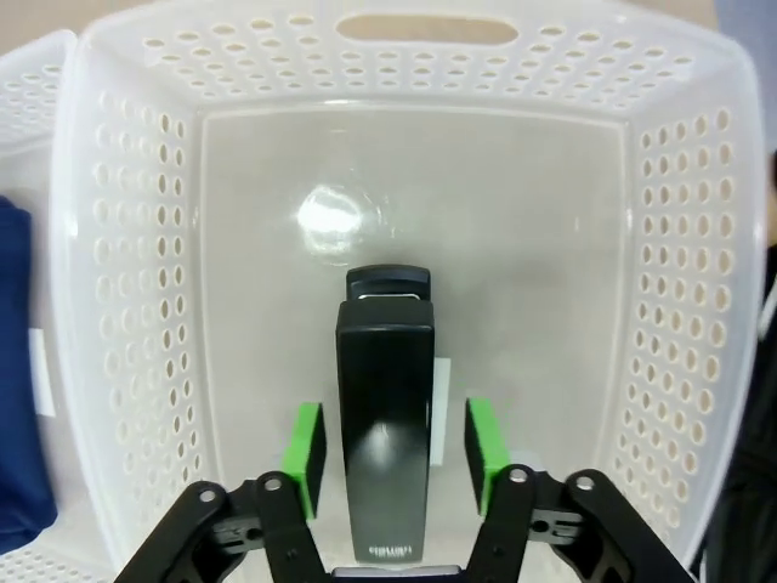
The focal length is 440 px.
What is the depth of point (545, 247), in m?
0.172
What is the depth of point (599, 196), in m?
0.167
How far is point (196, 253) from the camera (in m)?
0.176
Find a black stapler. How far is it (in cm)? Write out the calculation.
Location: (385, 425)
Endpoints: (340, 414), (431, 414)
Apparent size = 431 - 340 = 91 px
Physical size ~ 2.7 cm
Distance = focal length * physical size / apparent size = 440 * 2.7 / 91 = 13.1 cm
